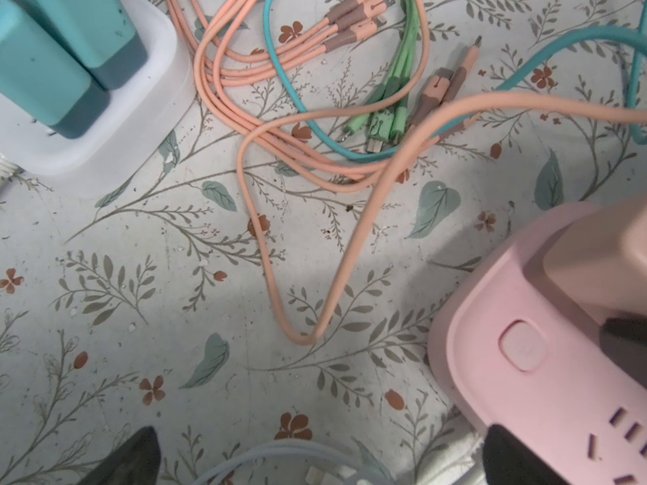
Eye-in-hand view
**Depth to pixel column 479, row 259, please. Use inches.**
6.4 in

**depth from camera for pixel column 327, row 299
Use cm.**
15.6 cm

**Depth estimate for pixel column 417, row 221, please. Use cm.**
16.8 cm

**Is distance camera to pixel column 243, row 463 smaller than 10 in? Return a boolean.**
true

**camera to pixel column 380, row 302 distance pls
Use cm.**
15.8 cm

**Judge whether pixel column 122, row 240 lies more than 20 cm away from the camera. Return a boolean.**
false

